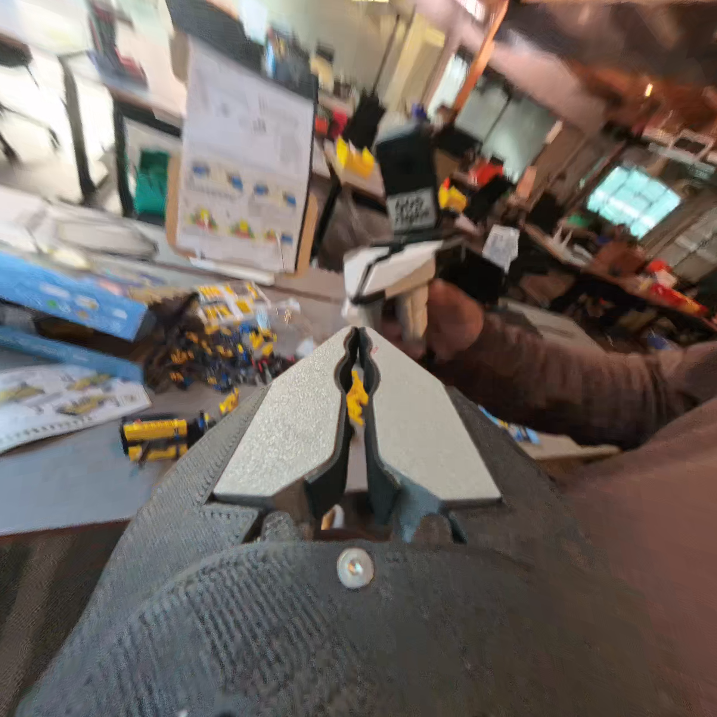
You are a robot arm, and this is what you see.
[request] distance from camera to the point at (212, 189), in centimeters? A rough figure will do. Say it as you would aloud.
[reply] Sixty-nine centimetres.
[request] Quick one: the point at (624, 312) nearer the lens than the point at (508, 261)? Write 1 for yes and 0 for no.
[reply] 0
[request] What's the z-distance of the point at (570, 18) from the camera, in centimeters? A rough figure will do. Say it as you would aloud.
[reply] Four hundred twelve centimetres.
